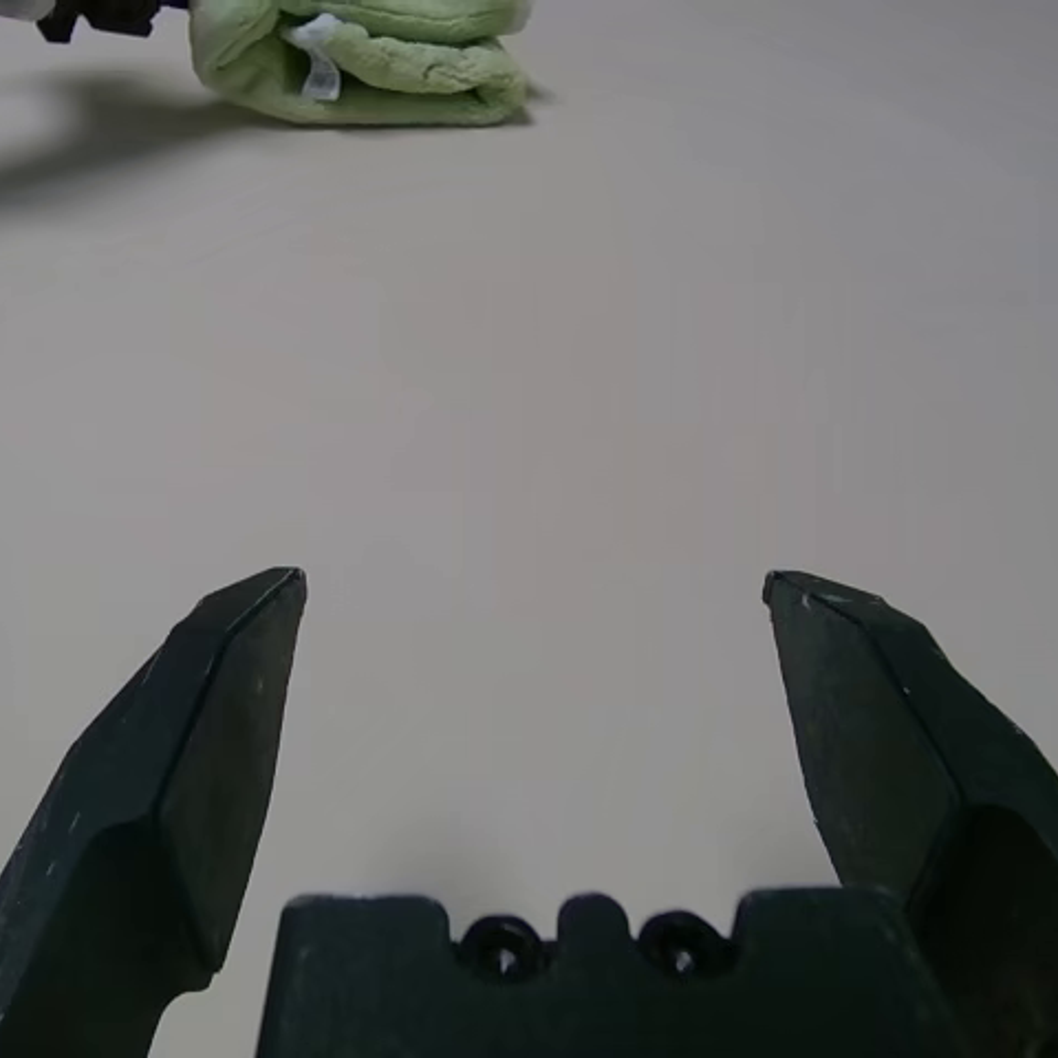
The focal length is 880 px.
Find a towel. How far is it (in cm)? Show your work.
Position in the image: (298, 60)
Endpoints: (195, 62), (514, 62)
Size in pixels = 514 - 195 = 319 px
Real size ≈ 17.5 cm
Depth = focal length * real size / size in pixels = 880 * 17.5 / 319 = 48.3 cm
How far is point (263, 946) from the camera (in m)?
0.17
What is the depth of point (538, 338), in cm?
33.6
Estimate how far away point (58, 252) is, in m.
0.37
